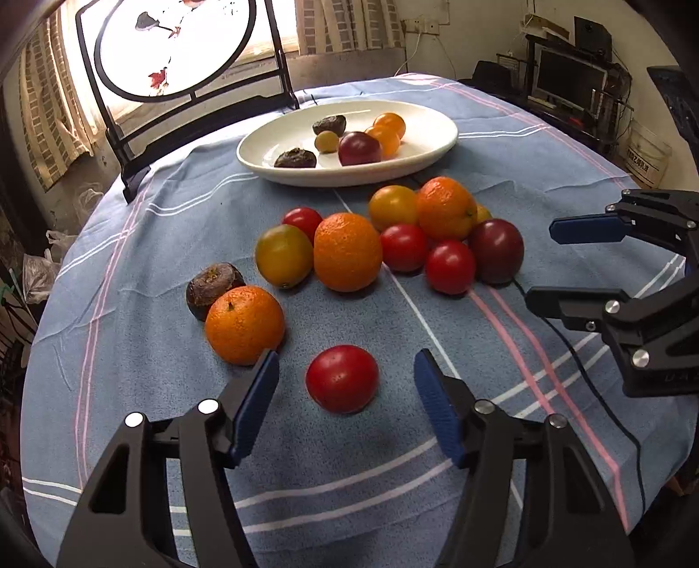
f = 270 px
**width of the lone red tomato near <342, 378>? Answer in a sentence.**
I'd put it at 0.031 m.

**Which has the larger depth value, the dark wrinkled fruit near <210, 286> or the lone red tomato near <342, 378>? Tell me briefly.**
The dark wrinkled fruit.

**Say the depth of the white oval plate near <350, 177>. Tell me briefly.**
Approximately 0.202 m.

